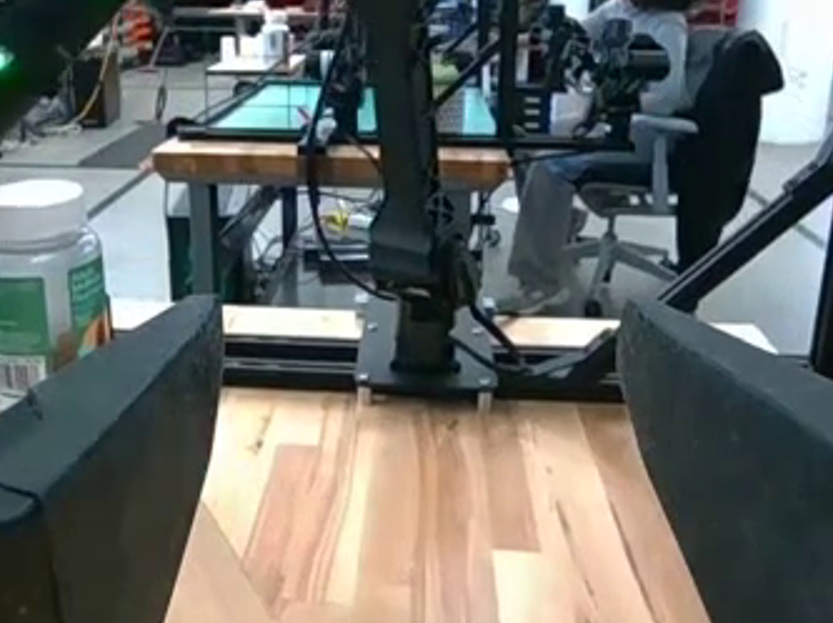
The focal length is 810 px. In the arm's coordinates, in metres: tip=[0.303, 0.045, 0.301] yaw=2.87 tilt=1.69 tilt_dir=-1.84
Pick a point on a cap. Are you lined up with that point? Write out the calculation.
Cap: pixel (38, 206)
Where the gripper would land if lowered straight down: below the image
Error right in the image: about -0.164 m
Error up in the image: about 0.265 m
Image right, in the arm's axes = (cos(yaw), sin(yaw)) = (cos(2.87), sin(2.87)) = (-0.963, 0.268)
Image up, in the arm's axes = (-sin(yaw), cos(yaw)) = (-0.268, -0.963)
Move = error right * image right + error up * image up = -0.164 * (-0.963, 0.268) + 0.265 * (-0.268, -0.963) = (0.087, -0.299) m
Target = tip + move = (0.303, 0.045) + (0.087, -0.299) = (0.390, -0.254) m
Distance to move = sqrt(0.087^2 + (-0.299)^2) = 0.311 m
Lined up (within 0.02 m)? 0.311 >= 0.02, so no
